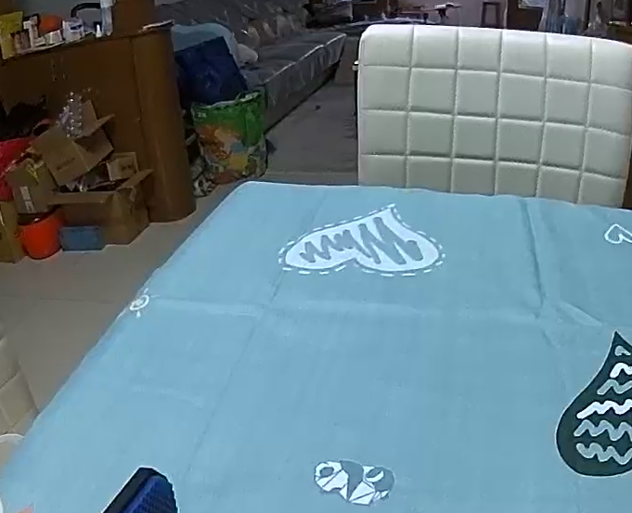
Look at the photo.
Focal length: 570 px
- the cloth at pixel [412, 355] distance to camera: 0.44m
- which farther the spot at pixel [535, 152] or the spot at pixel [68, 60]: the spot at pixel [68, 60]
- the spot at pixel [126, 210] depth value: 2.39m
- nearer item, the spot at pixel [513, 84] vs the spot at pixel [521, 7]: the spot at pixel [513, 84]
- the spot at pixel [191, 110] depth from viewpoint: 2.77m
